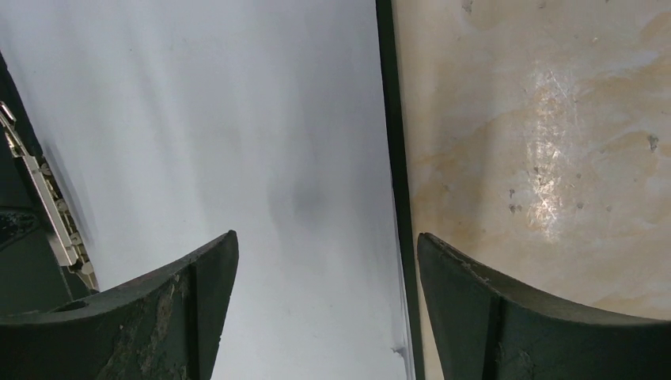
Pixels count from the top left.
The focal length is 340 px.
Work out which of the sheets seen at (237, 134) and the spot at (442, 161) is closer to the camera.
spot at (442, 161)

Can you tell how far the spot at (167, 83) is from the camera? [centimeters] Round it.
17

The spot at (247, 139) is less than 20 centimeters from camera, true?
Yes.

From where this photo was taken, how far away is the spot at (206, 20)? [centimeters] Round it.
16

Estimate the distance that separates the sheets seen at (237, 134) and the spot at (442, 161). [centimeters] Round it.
10

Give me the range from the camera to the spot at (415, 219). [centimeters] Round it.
16

